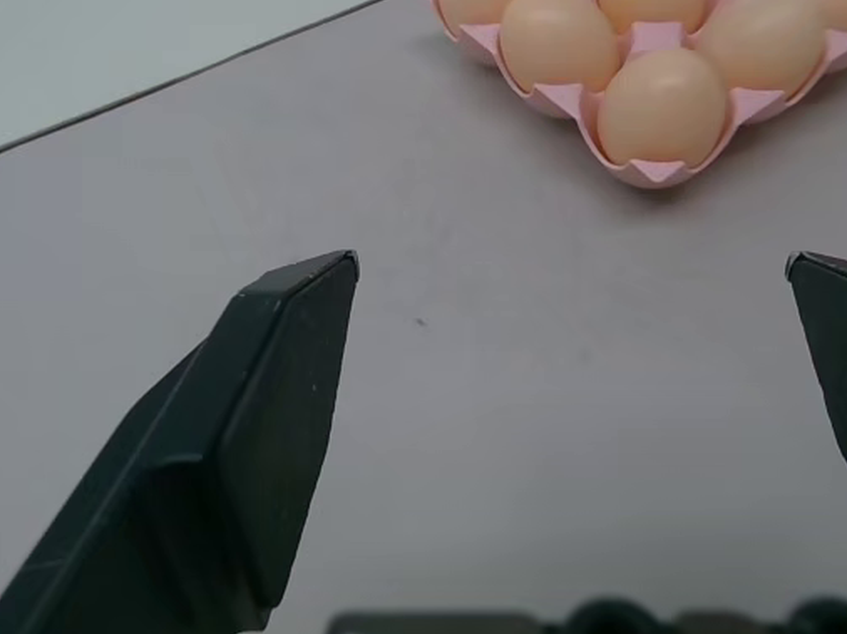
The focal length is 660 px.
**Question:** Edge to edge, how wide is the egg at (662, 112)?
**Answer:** 4 centimetres.

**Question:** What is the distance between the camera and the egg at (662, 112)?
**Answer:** 20 centimetres.

